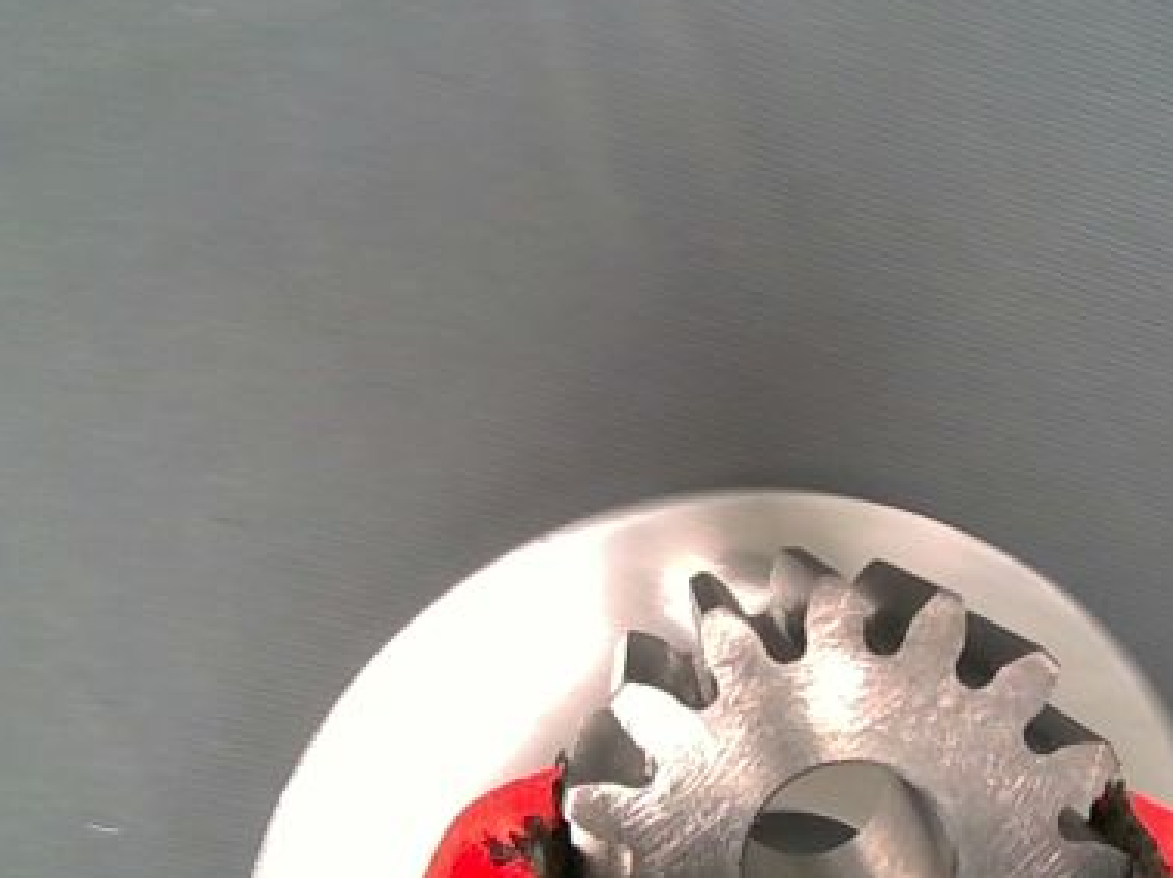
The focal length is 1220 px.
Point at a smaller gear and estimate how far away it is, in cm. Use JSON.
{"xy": [845, 854], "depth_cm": 9.6}
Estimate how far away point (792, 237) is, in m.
0.169
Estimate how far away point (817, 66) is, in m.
0.167
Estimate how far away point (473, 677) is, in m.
0.163
